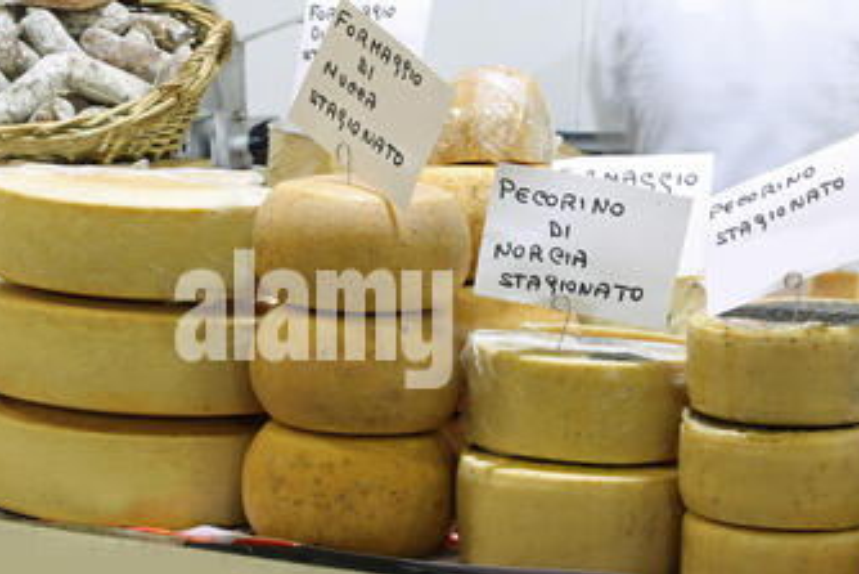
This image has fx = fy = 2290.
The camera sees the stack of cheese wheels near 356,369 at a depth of 2231 mm.
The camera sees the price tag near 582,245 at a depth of 2237 mm.
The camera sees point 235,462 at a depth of 2397 mm.
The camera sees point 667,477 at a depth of 2191 mm.
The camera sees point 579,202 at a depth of 2233 mm.
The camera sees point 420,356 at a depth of 2250 mm.
